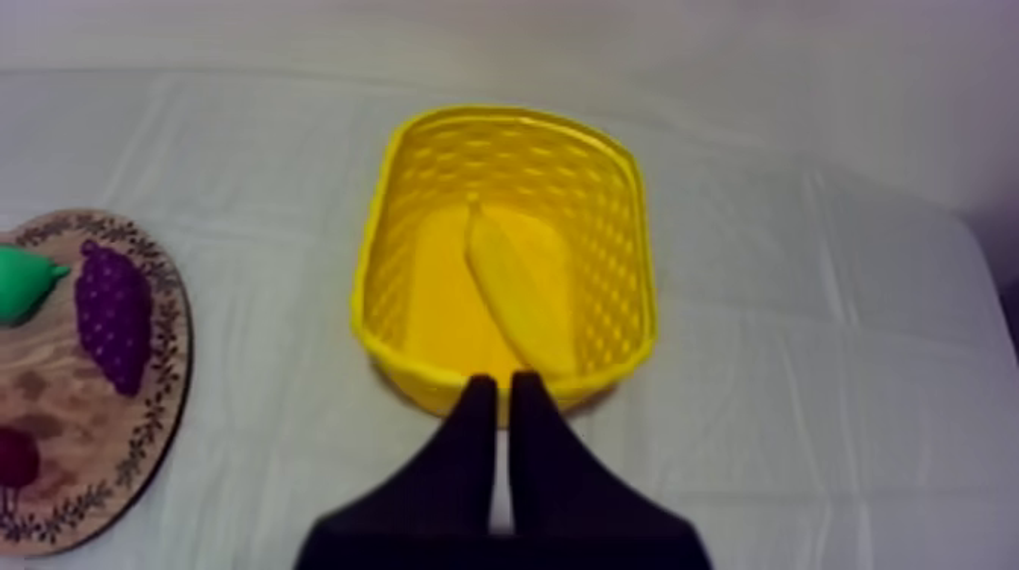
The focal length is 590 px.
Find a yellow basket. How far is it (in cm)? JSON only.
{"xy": [607, 228], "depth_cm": 44.0}
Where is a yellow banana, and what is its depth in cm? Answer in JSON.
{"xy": [516, 296], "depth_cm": 45.7}
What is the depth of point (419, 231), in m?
0.462
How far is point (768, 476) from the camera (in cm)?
41.3
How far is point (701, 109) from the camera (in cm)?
56.2
